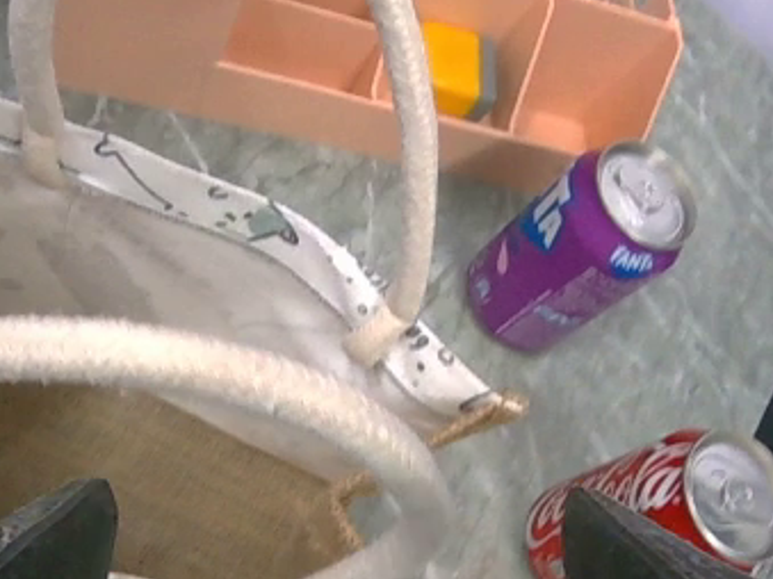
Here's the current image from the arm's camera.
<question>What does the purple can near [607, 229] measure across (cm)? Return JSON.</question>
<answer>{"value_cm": 6}</answer>
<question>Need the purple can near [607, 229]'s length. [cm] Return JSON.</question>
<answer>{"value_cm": 12}</answer>
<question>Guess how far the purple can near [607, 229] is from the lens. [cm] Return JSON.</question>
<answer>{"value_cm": 38}</answer>
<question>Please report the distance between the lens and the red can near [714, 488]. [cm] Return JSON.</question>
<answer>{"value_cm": 35}</answer>
